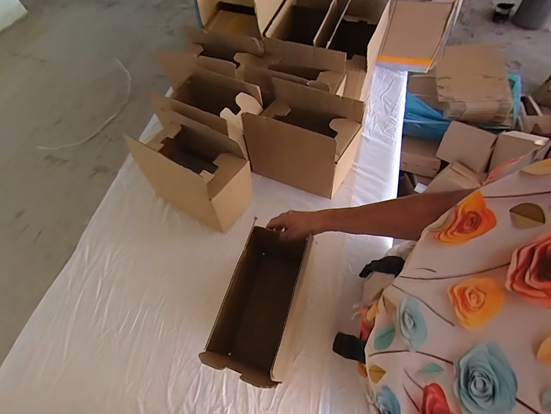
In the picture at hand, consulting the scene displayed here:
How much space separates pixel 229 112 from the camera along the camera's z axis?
0.653 m

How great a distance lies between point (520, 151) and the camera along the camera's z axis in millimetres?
1104

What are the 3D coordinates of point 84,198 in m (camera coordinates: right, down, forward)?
(-1.152, -0.049, 1.727)

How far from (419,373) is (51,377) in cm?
72.0

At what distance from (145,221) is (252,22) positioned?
0.605 meters

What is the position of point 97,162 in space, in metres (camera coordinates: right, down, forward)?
(-1.129, -0.285, 1.815)

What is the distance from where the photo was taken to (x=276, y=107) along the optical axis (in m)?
0.733

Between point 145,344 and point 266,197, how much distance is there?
1.434ft

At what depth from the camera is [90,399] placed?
0.579 meters

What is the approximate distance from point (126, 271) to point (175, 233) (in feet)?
0.473

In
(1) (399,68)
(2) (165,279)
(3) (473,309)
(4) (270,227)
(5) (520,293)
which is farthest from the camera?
(1) (399,68)

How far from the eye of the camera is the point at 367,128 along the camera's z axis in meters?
0.899

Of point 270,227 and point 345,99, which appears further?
point 345,99

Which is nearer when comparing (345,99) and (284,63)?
(345,99)

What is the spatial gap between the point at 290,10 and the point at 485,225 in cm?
94.2

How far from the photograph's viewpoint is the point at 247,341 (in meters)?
0.586

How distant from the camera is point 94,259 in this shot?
0.705 metres

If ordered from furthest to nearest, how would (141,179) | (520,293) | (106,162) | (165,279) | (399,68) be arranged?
1. (106,162)
2. (399,68)
3. (141,179)
4. (165,279)
5. (520,293)

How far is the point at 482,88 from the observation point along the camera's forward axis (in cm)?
116.7

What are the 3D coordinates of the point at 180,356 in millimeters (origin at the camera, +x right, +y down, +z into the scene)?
(-203, 318, 611)

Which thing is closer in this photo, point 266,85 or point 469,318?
point 469,318

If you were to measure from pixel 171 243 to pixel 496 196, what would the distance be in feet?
2.223

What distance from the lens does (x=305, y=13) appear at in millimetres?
898
